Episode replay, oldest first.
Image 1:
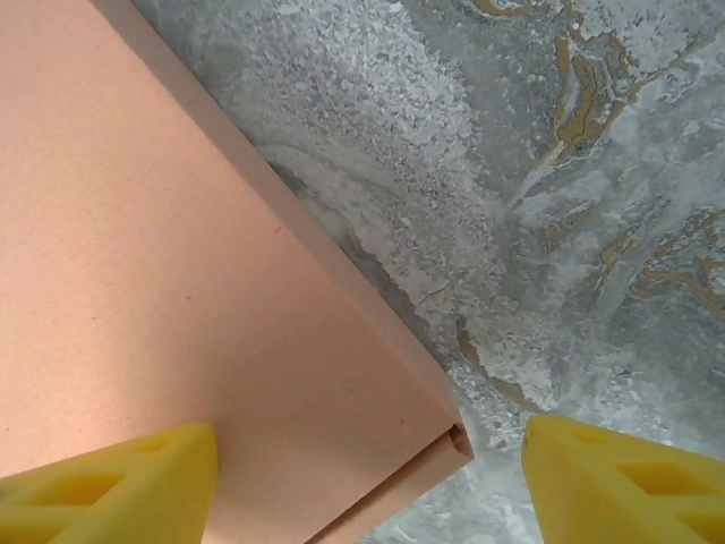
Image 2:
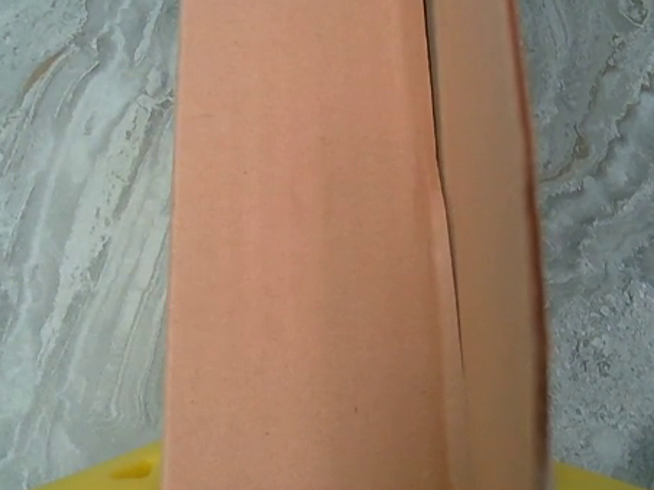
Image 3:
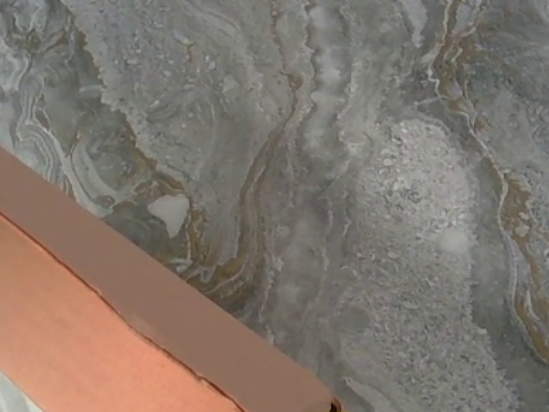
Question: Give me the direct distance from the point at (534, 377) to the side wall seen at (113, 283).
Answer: Close to 17.1 centimeters.

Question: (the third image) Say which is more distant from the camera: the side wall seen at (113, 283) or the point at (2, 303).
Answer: I think the point at (2, 303).

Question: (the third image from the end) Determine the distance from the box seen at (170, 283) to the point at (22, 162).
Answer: Approximately 3.7 centimeters.

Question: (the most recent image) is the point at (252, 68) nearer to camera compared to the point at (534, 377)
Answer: nope

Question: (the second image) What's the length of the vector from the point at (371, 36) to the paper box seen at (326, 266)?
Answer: approx 3.5 centimeters

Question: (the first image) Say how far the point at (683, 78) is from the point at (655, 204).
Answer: Roughly 3.4 centimeters.

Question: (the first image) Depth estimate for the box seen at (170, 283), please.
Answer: 9.0 centimeters.

